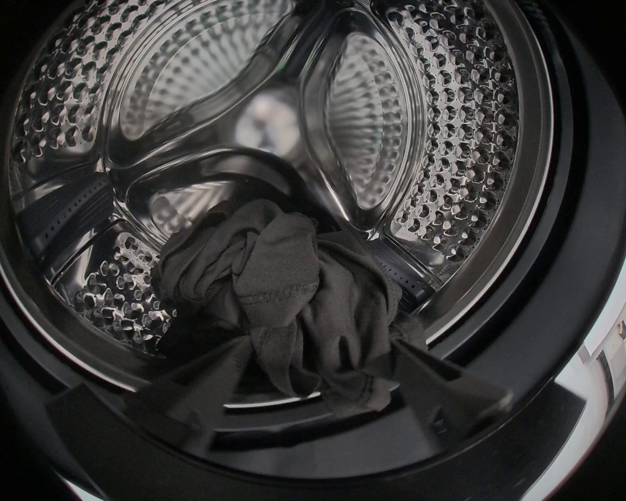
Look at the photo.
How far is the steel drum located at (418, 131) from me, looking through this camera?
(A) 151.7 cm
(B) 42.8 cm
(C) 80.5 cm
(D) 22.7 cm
D
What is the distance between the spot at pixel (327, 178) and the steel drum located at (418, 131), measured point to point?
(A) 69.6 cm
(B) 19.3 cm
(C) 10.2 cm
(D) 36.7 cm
B
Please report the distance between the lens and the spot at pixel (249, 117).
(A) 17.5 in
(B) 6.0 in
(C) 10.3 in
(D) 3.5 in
B
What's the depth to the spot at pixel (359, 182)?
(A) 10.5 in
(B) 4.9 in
A
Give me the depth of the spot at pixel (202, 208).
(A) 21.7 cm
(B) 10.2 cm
A
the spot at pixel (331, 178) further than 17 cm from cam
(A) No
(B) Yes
B
